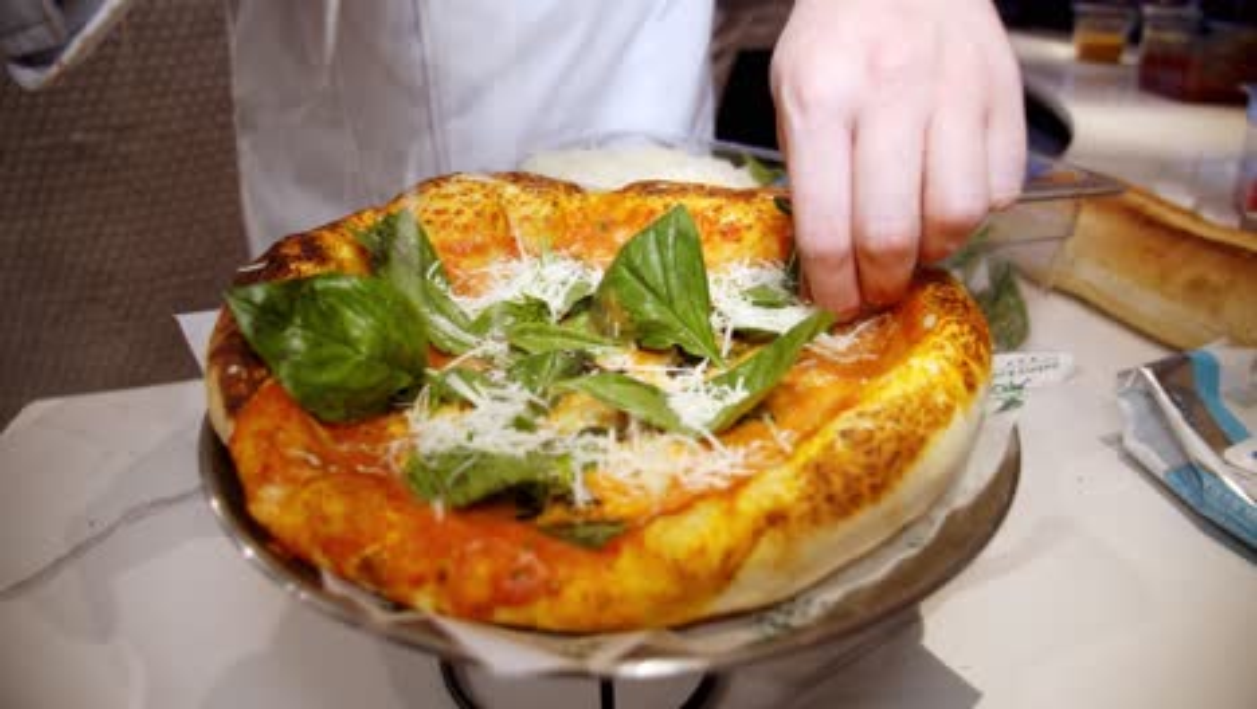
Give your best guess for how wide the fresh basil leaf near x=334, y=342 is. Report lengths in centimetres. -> 5.0 cm
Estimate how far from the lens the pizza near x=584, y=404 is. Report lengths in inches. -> 20.0 in
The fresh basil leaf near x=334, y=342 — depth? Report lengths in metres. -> 0.494 m
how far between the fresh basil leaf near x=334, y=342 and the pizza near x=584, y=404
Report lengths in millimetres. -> 90 mm
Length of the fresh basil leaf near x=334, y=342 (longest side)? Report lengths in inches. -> 2.9 in
